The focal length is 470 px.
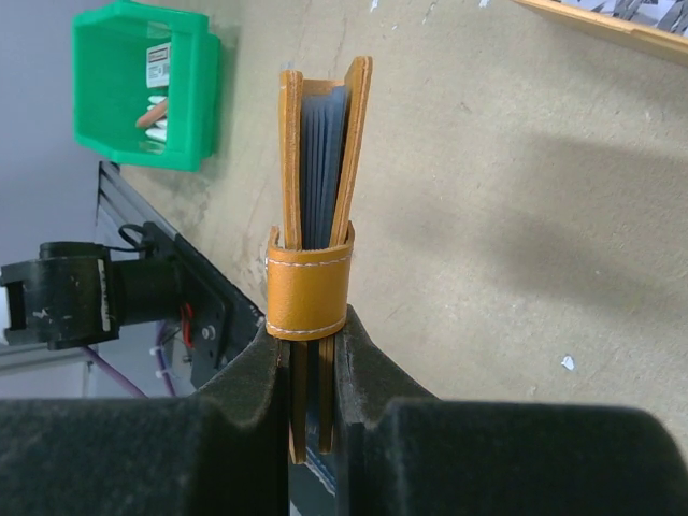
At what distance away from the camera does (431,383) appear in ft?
0.832

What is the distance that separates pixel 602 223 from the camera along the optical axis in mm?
187

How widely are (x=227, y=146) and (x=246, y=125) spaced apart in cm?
3.3

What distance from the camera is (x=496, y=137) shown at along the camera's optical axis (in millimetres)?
217

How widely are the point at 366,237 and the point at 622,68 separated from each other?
14.9 centimetres

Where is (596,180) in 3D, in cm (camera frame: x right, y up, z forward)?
(9.8, 3.0, 18.7)

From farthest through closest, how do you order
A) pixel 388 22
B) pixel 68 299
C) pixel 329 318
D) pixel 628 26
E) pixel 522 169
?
pixel 68 299, pixel 388 22, pixel 522 169, pixel 628 26, pixel 329 318

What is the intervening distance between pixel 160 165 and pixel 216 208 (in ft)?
0.203

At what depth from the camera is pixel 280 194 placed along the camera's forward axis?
342 millimetres

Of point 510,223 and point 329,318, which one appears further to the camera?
point 510,223

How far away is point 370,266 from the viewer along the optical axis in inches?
11.03

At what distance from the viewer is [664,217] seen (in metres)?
0.172

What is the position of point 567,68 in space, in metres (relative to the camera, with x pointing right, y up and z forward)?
(0.089, 0.076, 0.192)

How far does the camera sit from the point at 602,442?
1.27 inches

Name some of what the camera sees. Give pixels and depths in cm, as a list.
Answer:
- strapped card holder (317, 172): 10.4 cm

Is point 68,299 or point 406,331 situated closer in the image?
point 406,331

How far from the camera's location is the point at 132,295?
0.413 meters

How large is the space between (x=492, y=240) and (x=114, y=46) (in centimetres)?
42.5
